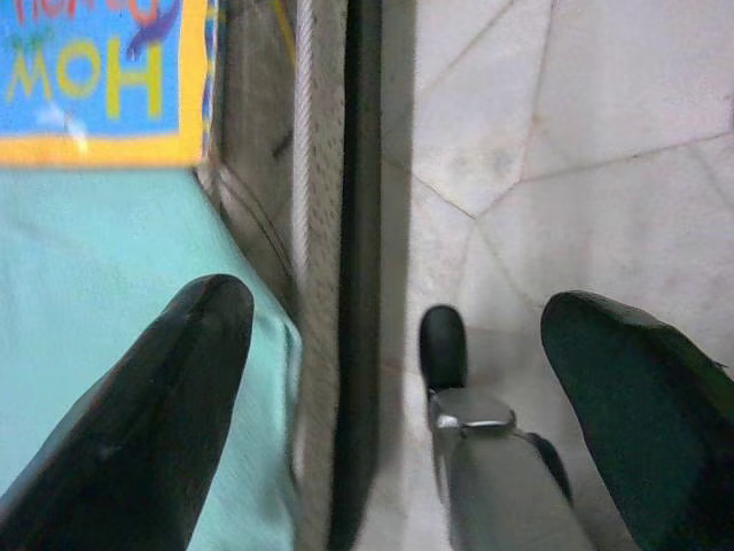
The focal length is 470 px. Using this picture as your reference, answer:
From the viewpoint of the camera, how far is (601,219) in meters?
0.595

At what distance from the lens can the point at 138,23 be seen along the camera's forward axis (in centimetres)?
23.0

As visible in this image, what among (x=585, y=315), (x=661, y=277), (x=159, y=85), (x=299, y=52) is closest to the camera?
(x=585, y=315)

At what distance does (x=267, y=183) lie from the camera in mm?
265

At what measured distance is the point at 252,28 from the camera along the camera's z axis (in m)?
0.247

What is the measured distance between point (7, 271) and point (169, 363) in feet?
0.865

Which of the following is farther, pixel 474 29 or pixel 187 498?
pixel 474 29

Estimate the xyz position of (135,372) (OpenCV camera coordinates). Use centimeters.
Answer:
(-3.3, 1.4, 6.5)

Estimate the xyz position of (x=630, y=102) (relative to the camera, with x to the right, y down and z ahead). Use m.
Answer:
(0.322, -0.215, 0.585)

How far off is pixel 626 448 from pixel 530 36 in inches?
25.39

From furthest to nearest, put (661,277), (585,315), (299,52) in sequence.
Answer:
(661,277) → (299,52) → (585,315)

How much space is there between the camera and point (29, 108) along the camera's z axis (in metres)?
0.243

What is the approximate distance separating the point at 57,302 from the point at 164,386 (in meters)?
0.242

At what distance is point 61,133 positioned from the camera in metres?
0.241

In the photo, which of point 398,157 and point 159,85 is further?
point 398,157

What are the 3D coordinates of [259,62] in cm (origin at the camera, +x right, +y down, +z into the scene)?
(-6.2, -11.6, 25.4)

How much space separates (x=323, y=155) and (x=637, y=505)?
321 mm

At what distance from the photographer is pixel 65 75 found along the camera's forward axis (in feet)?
0.779

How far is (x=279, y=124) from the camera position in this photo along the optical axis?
0.889ft

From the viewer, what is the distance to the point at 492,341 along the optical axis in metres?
0.614

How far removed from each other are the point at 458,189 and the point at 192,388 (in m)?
0.583

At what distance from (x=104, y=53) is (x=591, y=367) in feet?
0.861

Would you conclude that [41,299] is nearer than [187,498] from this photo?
No
